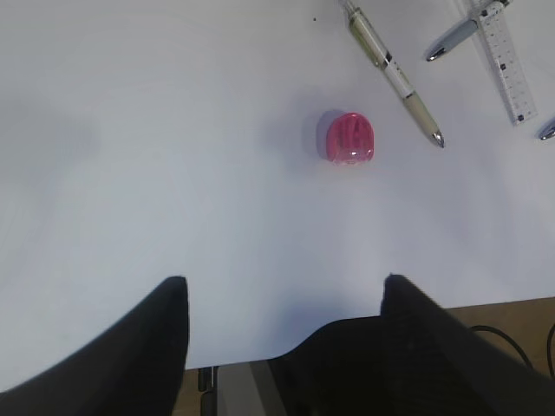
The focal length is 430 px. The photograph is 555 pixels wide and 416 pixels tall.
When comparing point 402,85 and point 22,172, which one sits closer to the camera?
point 22,172

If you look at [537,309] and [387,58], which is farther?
[537,309]

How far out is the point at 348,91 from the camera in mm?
361

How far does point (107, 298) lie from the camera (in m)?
0.318

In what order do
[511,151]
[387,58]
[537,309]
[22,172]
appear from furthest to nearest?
[537,309] → [511,151] → [387,58] → [22,172]

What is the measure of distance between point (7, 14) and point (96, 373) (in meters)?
0.326

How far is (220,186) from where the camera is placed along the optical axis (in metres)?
0.337

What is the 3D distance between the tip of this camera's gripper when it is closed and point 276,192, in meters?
0.228

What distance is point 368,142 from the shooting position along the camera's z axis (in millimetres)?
347

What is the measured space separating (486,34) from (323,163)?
0.622 feet

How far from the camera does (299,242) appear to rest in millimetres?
349

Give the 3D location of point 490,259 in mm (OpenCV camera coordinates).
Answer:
(191, 59, 386)

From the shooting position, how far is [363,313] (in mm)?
360

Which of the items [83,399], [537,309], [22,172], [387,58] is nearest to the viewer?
[83,399]

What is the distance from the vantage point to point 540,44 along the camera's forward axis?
1.316 feet

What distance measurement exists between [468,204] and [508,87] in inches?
4.46

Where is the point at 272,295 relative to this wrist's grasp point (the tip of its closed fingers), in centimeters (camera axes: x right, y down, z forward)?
(-0.7, 5.0, 22.3)

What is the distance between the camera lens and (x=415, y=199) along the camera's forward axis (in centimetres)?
37.2

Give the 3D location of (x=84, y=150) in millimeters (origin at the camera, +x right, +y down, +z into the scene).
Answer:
(-143, -32, 316)

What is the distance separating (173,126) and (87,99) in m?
0.064

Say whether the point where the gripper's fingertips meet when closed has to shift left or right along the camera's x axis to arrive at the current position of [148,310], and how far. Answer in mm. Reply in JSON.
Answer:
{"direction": "left", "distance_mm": 31}

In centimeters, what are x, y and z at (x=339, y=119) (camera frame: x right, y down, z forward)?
(5.0, -6.1, 34.7)

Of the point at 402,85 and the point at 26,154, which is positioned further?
the point at 402,85

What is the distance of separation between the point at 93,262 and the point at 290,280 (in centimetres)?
15.1

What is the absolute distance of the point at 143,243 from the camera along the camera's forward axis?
0.324 metres

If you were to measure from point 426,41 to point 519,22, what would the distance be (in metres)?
0.099

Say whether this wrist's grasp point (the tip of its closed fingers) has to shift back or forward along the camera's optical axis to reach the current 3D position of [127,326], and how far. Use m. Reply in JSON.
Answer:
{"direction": "back", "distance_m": 0.031}
